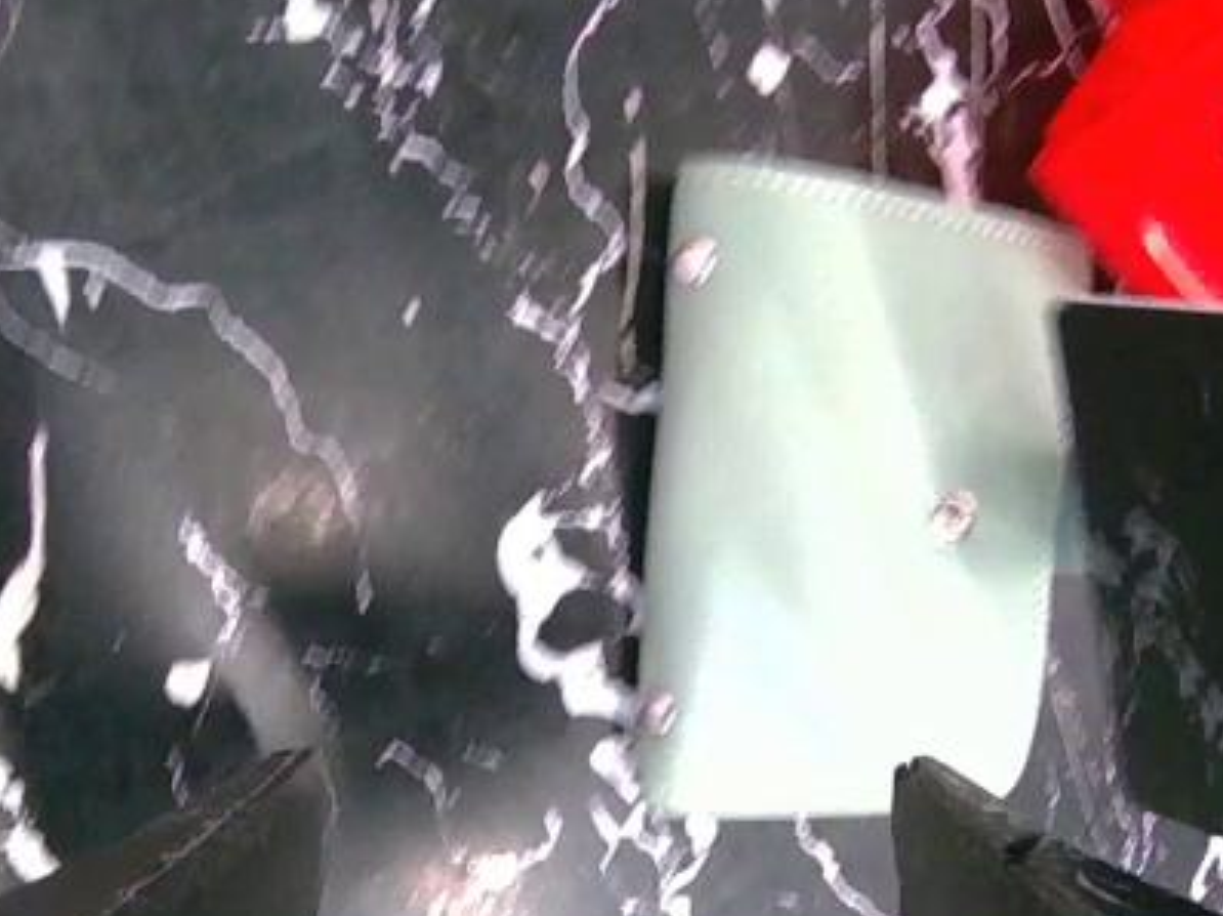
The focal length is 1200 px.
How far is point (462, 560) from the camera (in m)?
0.188
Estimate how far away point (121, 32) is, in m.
0.161
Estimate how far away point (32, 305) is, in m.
0.161
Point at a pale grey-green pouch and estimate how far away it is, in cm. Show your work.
Position in the image: (855, 324)
Endpoints: (834, 813), (885, 185)
Apparent size = √((885 − 834)² + (813 − 185)²) = 630 px
Physical size ≈ 10.4 cm
Distance = focal length × physical size / apparent size = 1200 × 10.4 / 630 = 19.8 cm
